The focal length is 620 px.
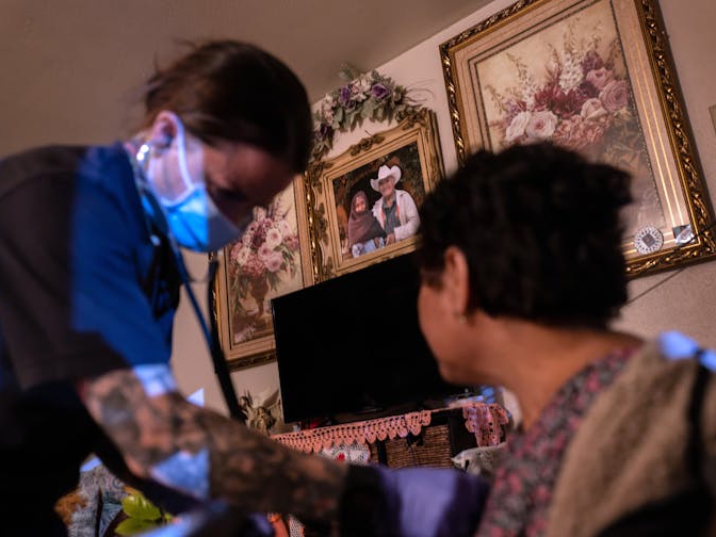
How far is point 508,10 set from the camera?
2641mm

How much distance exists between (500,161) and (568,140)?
175 cm

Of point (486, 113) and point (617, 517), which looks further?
point (486, 113)

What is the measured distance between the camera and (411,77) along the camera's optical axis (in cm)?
298

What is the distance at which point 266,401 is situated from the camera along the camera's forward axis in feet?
10.2

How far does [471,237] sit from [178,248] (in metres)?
0.50

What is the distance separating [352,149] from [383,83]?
355 mm

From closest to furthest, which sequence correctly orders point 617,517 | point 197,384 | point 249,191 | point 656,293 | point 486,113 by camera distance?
point 617,517 → point 249,191 → point 656,293 → point 486,113 → point 197,384

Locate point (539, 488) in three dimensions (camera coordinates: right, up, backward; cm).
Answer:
(18, -22, -60)

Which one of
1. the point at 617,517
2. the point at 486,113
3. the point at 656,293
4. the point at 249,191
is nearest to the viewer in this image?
the point at 617,517

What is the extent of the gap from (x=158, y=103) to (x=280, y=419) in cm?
233

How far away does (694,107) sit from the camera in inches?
84.1

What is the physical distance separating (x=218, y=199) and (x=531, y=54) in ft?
6.56

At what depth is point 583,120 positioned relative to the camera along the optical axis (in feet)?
7.68

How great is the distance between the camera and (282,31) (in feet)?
9.36

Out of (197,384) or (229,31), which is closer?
(229,31)

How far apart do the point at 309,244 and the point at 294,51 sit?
0.95 m

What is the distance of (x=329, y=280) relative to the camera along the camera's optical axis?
280cm

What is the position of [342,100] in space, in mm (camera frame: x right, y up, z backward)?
(-78, 855, -3136)

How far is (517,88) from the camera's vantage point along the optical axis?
2559 millimetres

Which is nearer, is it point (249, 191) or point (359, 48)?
point (249, 191)

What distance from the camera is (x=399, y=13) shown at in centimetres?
279

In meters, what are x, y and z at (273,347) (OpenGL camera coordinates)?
(-0.44, -0.42, -3.24)
